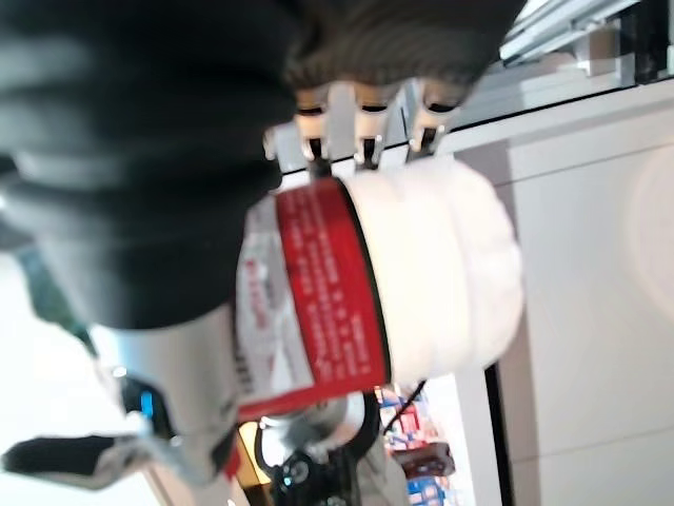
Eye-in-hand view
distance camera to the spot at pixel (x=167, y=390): 78 millimetres.
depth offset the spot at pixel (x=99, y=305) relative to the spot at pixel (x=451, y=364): -30 millimetres.
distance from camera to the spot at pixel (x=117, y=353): 71 millimetres.
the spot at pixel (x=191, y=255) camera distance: 61 millimetres.
